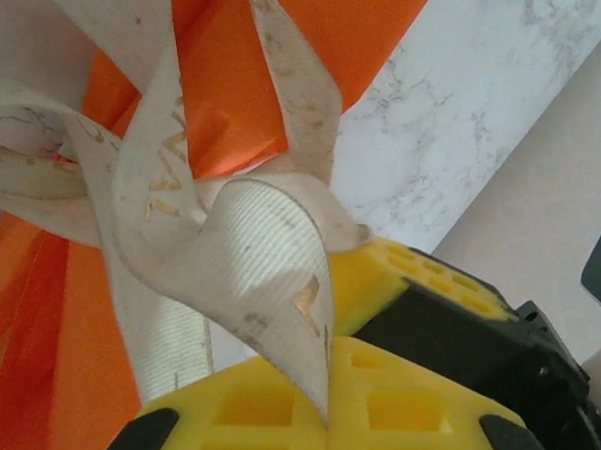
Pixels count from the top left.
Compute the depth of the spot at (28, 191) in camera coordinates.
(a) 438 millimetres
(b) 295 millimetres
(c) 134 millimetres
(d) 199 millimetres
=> (c)
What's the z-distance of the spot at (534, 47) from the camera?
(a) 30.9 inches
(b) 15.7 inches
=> (b)
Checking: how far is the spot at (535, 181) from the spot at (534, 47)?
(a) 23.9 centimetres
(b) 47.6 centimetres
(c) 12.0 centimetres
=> (a)
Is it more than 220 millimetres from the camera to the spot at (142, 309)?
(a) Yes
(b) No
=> (b)
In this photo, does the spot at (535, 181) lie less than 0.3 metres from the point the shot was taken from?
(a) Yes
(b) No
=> (b)
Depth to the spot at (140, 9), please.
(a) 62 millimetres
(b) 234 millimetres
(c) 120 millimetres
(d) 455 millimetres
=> (c)
